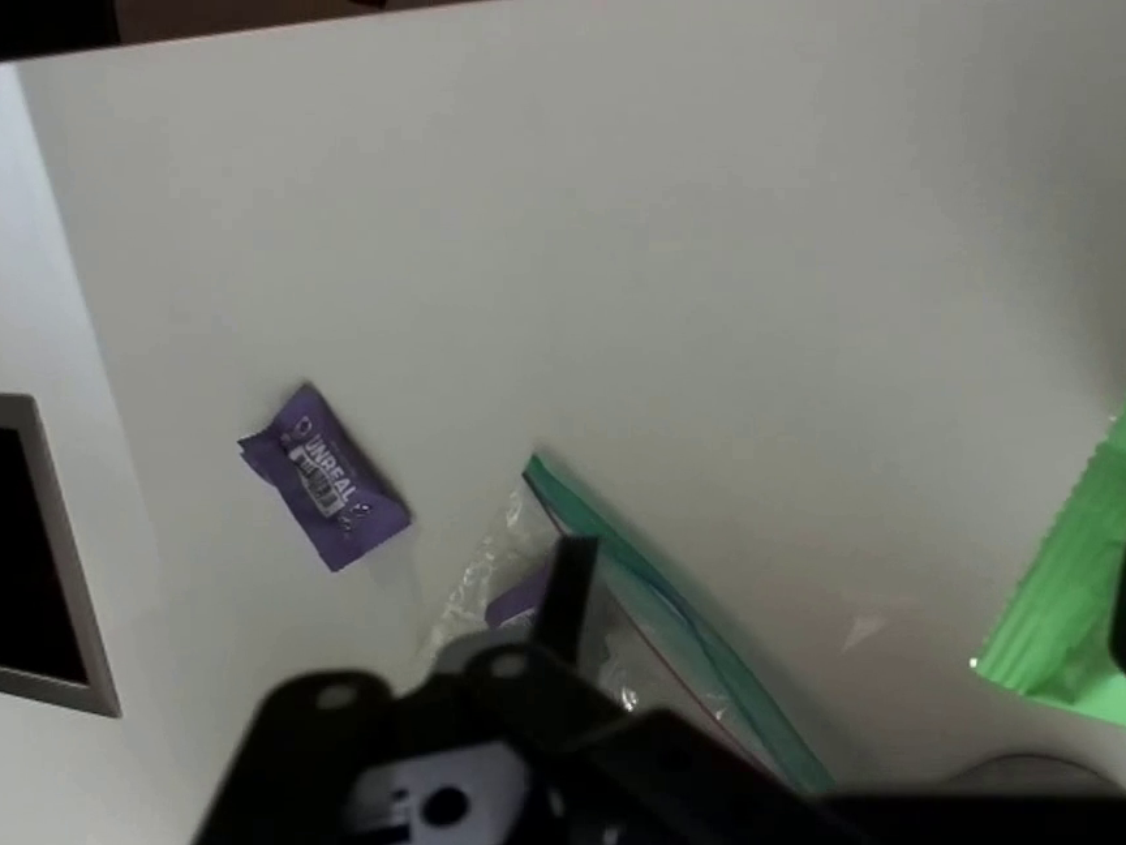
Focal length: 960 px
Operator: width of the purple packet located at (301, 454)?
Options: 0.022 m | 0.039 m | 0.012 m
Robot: 0.039 m
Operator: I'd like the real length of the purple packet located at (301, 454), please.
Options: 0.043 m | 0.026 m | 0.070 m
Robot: 0.070 m
